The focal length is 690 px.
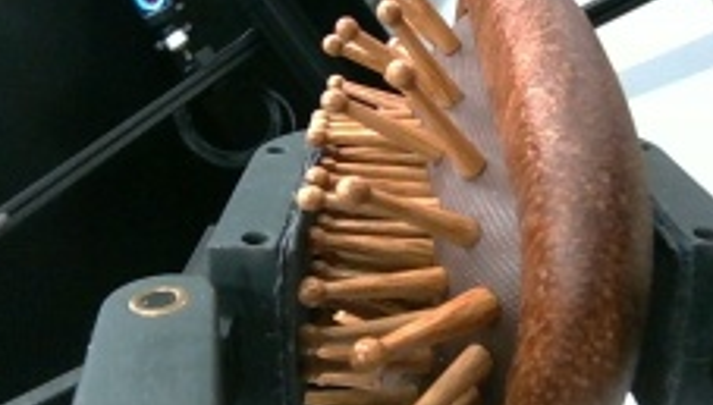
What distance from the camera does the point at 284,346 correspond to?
0.277ft

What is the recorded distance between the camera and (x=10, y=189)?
128.1 cm

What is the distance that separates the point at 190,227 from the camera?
1472 millimetres

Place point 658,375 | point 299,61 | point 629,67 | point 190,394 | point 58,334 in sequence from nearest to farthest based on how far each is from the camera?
point 190,394 < point 658,375 < point 58,334 < point 629,67 < point 299,61

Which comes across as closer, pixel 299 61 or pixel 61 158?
pixel 61 158

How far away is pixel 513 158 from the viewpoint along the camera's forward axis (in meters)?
0.077

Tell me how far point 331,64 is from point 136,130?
1.475ft

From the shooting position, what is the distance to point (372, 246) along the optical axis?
9.2cm

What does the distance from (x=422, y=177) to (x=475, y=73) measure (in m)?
0.018

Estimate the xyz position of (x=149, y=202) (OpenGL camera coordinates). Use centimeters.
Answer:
(-42.1, 0.3, -142.9)

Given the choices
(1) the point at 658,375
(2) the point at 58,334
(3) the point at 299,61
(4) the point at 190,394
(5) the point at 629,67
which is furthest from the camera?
(3) the point at 299,61

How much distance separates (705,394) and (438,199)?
0.136 ft

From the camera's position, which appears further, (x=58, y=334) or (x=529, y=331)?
(x=58, y=334)

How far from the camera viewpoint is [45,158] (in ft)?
4.339

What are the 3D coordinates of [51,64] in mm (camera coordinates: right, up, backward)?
(-596, 274, -1353)

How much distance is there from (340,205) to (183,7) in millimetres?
1514

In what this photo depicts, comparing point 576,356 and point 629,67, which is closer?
point 576,356

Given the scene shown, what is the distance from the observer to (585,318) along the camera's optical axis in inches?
2.68

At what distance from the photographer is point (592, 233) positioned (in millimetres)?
69

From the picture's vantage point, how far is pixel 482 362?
0.083 metres

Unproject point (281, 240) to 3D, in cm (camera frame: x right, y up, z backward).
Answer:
(-0.9, -0.4, -8.3)

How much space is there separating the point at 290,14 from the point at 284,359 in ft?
4.942

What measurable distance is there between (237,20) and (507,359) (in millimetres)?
1575
